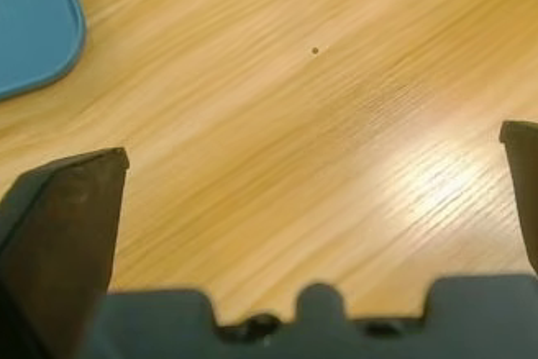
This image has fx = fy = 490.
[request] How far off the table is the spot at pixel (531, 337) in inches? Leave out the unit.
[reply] 9.0
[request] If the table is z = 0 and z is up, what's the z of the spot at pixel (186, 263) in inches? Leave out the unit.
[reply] 0.0
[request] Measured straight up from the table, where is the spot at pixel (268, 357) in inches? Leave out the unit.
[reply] 8.9
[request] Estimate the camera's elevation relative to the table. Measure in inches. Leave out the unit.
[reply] 11.0
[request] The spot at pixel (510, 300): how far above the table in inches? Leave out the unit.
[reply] 8.9
